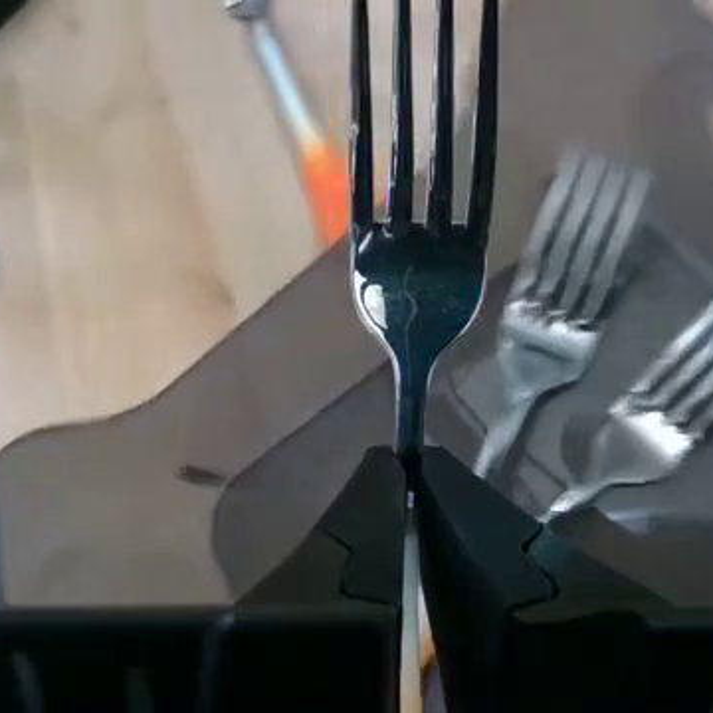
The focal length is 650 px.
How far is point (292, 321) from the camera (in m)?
0.240
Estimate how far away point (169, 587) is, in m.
0.229
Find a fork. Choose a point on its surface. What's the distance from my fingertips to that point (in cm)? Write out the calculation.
Where the fingertips would meet: pixel (419, 471), depth ≈ 10.9 cm
Fork: pixel (591, 206), depth ≈ 18.3 cm
Ahead = object depth - fingertip depth = 18.3 - 10.9 = 7.4 cm
Right of the fingertips ≈ 5.6 cm
Down from the fingertips ≈ -6.2 cm
Total distance = √(ahead² + right² + down²) = √(7.4² + 5.6² + (-6.2)²) = 11.2 cm
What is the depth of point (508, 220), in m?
0.209
